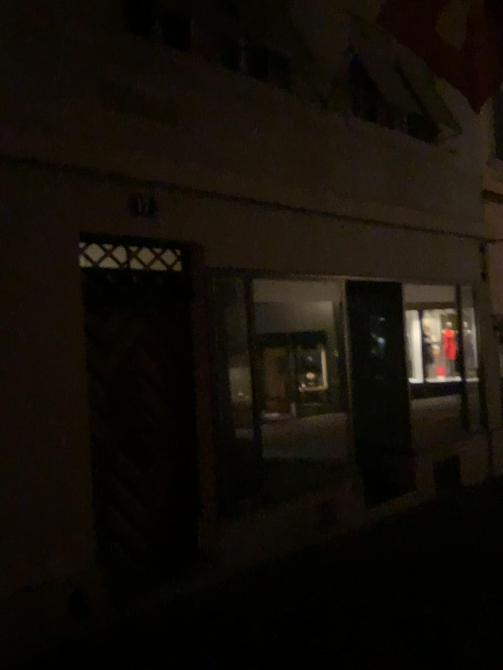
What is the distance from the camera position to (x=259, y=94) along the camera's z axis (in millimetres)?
4742

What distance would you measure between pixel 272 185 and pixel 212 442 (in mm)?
2162

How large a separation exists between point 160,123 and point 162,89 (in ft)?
0.88

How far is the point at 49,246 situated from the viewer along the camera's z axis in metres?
3.39

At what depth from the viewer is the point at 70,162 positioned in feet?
11.3

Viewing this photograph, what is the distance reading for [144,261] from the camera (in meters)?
4.18

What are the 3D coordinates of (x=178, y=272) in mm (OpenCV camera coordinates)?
(-555, -427, 4344)

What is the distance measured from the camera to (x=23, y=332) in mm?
3256

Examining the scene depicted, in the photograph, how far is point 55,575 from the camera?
3.32m

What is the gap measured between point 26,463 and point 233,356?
5.65 feet

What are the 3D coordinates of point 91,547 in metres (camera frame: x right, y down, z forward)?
(-0.99, 1.37, 3.52)

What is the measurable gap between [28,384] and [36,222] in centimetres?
95

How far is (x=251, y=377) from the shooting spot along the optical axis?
452 centimetres

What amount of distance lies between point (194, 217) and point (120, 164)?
717 mm

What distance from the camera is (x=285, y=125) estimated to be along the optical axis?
4.97 meters

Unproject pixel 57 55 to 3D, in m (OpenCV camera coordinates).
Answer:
(-1.18, -1.67, 3.46)

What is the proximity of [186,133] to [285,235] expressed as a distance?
4.03 ft

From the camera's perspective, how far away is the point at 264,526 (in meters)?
4.50
